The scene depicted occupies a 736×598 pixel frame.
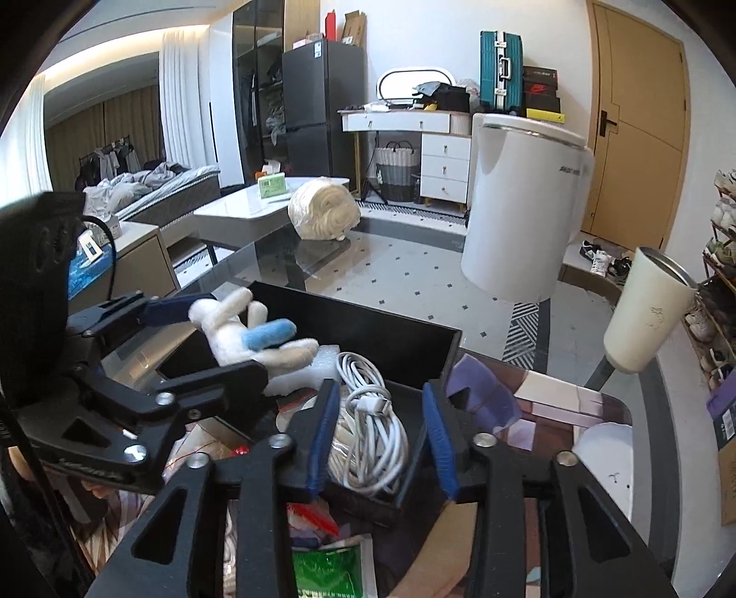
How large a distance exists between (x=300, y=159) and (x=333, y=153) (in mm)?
353

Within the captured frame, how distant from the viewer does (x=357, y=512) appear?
125mm

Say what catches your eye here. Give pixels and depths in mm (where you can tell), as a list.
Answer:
- coiled white cable [373,428]
- cream tumbler [644,313]
- box [414,341]: 192 mm

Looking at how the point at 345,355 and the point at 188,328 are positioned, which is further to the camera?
the point at 188,328

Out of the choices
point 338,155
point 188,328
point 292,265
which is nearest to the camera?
point 188,328

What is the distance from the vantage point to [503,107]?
1277mm

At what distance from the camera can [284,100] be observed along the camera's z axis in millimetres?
1794

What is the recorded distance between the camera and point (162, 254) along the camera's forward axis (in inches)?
21.91

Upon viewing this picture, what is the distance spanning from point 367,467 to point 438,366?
99mm

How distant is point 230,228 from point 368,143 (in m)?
1.719

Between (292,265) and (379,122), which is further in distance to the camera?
(379,122)

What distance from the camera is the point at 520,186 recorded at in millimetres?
255

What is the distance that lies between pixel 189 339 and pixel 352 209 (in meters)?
0.388

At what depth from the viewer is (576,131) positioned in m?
1.373

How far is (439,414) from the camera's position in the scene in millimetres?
92

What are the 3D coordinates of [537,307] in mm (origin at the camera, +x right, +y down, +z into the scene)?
(200, -14, 325)

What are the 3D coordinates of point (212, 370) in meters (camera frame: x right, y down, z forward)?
(-0.070, 0.021, 0.100)

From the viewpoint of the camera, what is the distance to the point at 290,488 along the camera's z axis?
6.1 cm
